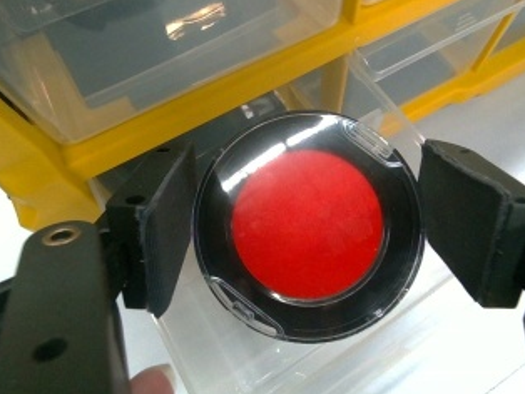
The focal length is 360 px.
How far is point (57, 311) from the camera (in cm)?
5.4
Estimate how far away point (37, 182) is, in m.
0.113
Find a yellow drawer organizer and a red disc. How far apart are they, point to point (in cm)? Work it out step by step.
Yellow drawer organizer: at (40, 166), depth ≈ 10.9 cm
Red disc: at (306, 216), depth ≈ 8.9 cm
Difference across the image ≈ 8.0 cm
Depth difference = 10.9 − 8.9 = 2.0 cm
Straight-line distance = √(difference across the image² + depth difference²) = √(8.0² + 2.0²) = 8.2 cm
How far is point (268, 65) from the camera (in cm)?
13.7
